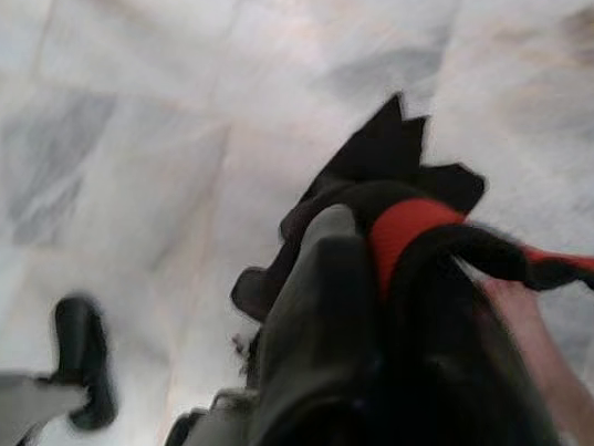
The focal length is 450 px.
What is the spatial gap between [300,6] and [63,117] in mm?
394

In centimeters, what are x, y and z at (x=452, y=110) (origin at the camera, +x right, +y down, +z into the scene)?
(23.3, -16.8, 66.4)

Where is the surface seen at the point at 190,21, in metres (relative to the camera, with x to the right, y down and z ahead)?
(-0.160, -0.304, 0.669)

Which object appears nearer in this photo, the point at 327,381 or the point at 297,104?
the point at 327,381

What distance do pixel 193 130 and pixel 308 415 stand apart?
638mm

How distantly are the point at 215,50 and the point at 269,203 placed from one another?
0.244 metres

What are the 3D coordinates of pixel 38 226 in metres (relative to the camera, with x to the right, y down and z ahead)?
(-0.387, 0.005, 0.664)

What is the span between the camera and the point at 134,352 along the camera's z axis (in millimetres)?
651

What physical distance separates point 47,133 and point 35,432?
42.5 cm

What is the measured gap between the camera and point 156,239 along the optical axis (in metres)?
0.659

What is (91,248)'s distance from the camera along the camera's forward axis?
66.1cm

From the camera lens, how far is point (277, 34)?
0.667m

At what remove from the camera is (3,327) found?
65.9cm

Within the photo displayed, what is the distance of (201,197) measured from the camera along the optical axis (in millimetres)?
661

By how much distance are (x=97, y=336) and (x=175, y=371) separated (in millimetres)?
119

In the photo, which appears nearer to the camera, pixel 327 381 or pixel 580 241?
pixel 327 381

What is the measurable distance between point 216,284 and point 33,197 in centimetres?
30.5

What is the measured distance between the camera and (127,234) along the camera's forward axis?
2.168ft

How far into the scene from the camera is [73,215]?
0.663 meters

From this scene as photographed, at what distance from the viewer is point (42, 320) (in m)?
0.658
